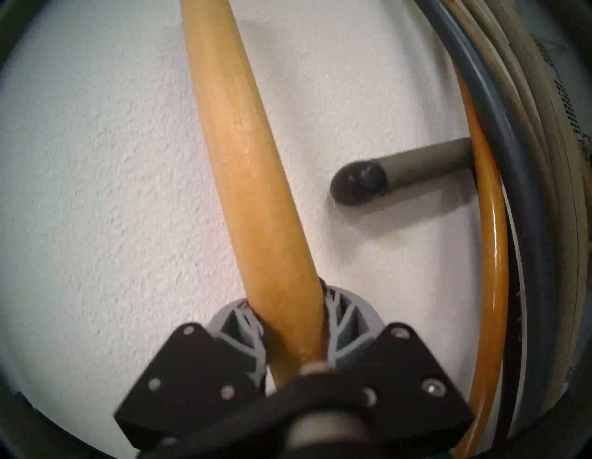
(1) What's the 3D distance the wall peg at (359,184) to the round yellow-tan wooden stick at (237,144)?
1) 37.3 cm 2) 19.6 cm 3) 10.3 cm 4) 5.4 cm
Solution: 3
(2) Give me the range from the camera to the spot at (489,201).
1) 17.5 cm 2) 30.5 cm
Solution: 1
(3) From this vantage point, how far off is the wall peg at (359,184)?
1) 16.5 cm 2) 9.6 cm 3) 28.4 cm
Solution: 1
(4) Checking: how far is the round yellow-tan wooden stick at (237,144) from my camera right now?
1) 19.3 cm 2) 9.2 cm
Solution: 2
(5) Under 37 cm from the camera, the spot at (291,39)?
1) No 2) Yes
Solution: 2
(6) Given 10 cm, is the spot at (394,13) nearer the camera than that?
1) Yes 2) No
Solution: 2
